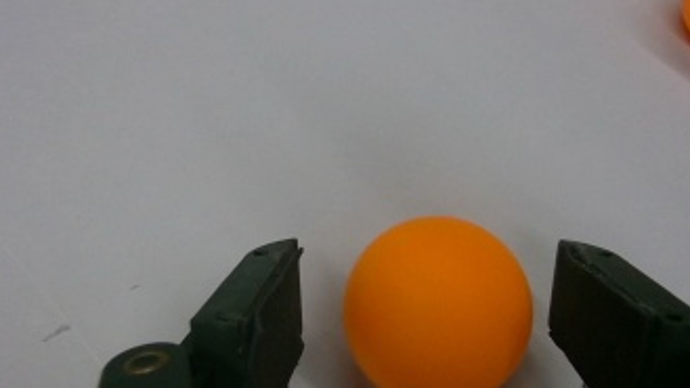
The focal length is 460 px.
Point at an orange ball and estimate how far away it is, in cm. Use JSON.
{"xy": [437, 300], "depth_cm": 8.3}
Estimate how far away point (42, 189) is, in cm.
12.2
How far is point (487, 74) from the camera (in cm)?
14.9
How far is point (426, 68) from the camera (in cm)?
14.8
